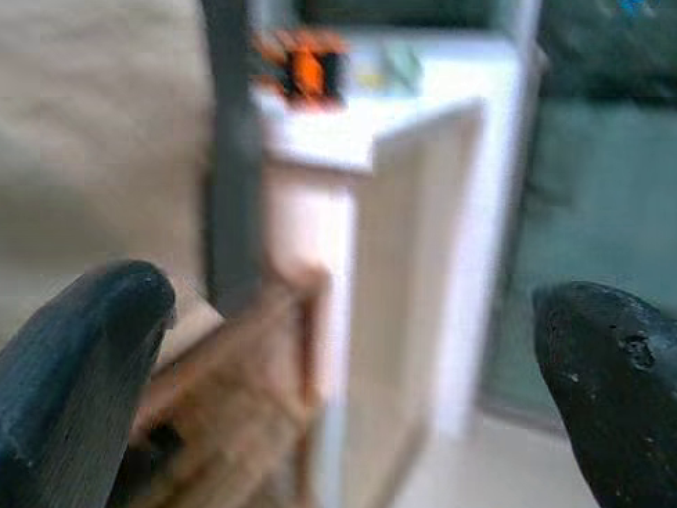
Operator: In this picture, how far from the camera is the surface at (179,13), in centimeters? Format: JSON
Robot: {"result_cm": 35.8}
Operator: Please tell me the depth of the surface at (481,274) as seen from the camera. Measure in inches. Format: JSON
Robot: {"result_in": 44.3}
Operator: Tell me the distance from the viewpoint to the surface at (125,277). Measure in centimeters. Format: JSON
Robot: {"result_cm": 8.3}
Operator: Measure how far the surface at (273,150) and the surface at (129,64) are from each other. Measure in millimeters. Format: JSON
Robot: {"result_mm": 280}
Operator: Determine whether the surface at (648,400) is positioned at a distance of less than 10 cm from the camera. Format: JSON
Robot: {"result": true}
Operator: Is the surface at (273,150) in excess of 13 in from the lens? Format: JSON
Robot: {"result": true}
